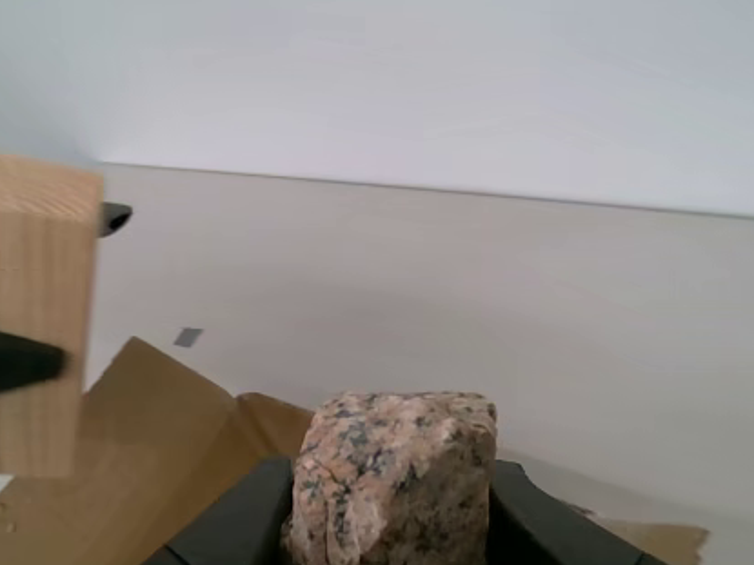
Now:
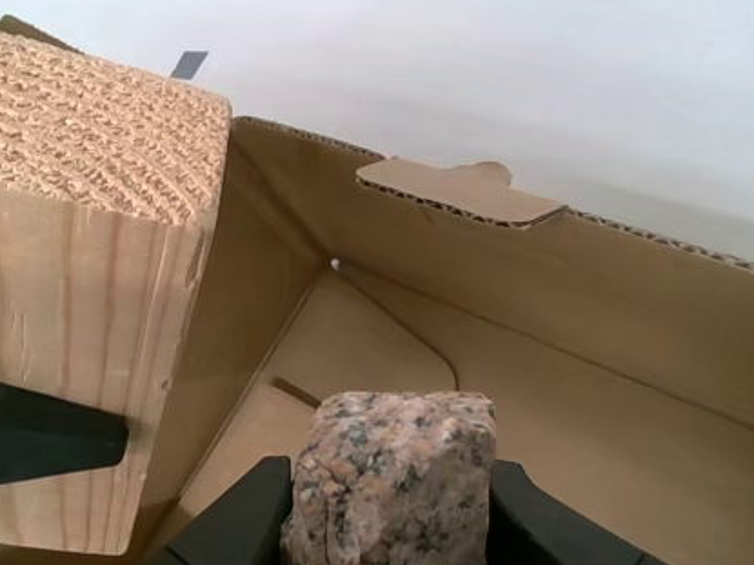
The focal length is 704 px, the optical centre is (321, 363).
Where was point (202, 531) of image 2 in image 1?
on the gripper
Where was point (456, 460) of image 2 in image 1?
moved
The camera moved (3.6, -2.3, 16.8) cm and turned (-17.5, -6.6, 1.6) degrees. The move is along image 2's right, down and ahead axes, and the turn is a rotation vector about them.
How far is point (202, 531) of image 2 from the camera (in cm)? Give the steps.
In image 1: it moves with the camera, so can't triangulate
Estimated depth ~ 7.8 cm
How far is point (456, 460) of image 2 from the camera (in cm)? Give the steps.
In image 1: it moved, so can't triangulate
Estimated depth ~ 8.4 cm
